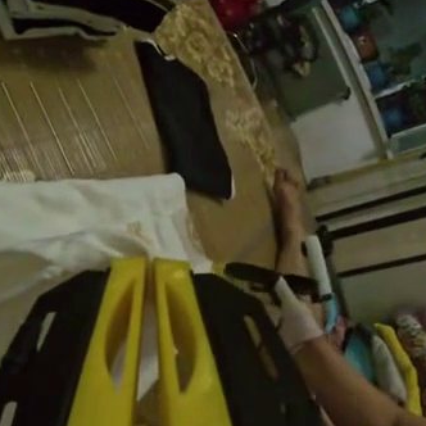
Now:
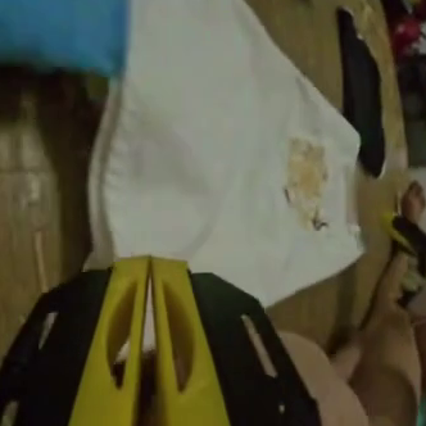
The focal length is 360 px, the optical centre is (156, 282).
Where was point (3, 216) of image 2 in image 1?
out of view
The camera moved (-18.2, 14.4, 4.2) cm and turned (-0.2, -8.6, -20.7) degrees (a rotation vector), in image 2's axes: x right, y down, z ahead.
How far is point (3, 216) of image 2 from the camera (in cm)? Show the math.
Match in image 1: out of view, so can't triangulate
Depth ≈ 22.3 cm
